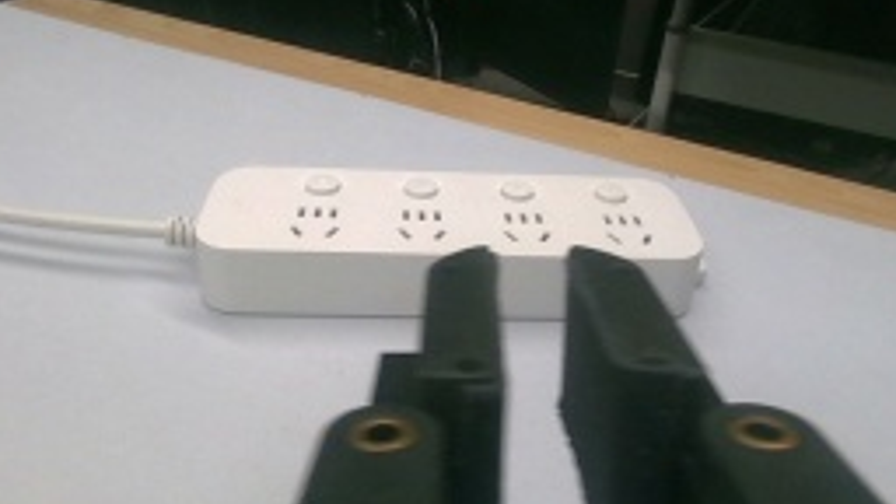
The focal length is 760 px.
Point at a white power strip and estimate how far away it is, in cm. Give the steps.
Location: (320, 239)
Edge pixels: (197, 239), (701, 247)
Size in the image = √((701 - 197)² + (247 - 239)²) = 504 px
Actual size ≈ 19.7 cm
Distance from the camera = focal length × actual size / size in the image = 760 × 19.7 / 504 = 29.7 cm
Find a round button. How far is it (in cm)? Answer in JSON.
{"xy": [516, 190], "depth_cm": 33.3}
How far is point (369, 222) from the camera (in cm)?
30.4
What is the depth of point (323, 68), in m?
0.59
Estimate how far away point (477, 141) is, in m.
0.45
